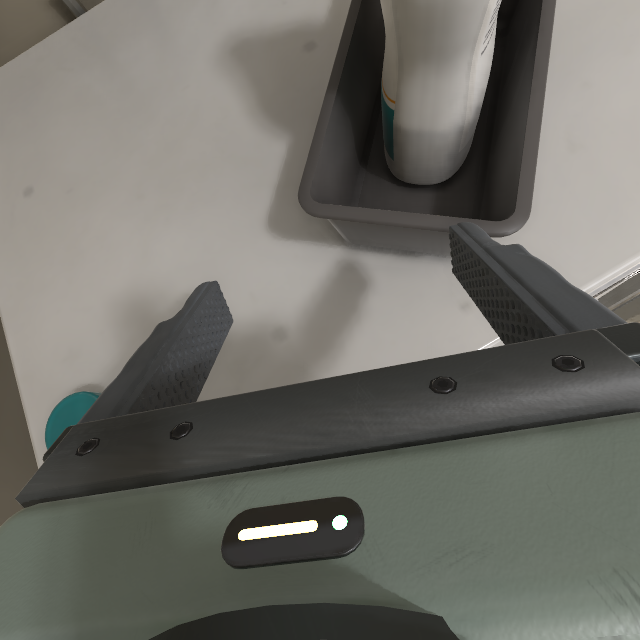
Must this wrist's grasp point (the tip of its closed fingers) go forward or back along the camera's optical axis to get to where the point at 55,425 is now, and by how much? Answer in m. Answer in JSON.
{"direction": "forward", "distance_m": 0.074}

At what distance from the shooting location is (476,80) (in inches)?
8.39

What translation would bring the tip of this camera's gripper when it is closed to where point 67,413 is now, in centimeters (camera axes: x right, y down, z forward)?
(-17.8, 8.4, 7.4)

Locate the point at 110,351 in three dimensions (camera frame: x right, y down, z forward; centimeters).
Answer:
(-16.9, 2.5, 30.7)

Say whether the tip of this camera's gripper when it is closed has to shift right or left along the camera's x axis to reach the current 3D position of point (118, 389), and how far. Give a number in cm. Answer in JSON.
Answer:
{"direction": "left", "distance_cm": 6.8}

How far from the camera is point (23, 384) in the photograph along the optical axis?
0.32 meters

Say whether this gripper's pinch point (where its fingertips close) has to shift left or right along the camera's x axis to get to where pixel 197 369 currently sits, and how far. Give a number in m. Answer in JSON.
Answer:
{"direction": "left", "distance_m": 0.054}

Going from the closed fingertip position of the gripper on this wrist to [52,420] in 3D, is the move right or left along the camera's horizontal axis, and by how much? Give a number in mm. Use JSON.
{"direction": "left", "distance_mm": 188}

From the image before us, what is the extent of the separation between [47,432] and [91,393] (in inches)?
1.51

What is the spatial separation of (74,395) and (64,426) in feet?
0.07

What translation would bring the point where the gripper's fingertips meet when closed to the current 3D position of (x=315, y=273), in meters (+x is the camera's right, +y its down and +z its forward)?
(-0.010, -0.015, 0.106)

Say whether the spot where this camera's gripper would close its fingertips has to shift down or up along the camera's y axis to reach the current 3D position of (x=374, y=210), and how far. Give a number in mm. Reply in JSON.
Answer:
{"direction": "up", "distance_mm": 41}

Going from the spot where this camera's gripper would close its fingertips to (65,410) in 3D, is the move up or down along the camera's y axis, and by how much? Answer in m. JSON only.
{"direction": "down", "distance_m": 0.082}

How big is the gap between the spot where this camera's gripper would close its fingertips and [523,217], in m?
0.11

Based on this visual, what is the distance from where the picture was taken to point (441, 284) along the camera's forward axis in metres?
0.27

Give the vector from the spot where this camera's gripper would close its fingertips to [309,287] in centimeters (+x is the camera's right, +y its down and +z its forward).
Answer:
(-1.4, -0.4, 10.4)

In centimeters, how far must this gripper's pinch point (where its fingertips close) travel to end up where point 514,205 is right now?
10.6

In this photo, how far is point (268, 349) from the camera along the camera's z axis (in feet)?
0.92

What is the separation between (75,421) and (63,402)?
0.02 m

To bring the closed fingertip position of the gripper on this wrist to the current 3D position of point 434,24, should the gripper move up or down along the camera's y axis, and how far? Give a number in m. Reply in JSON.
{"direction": "up", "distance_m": 0.113}
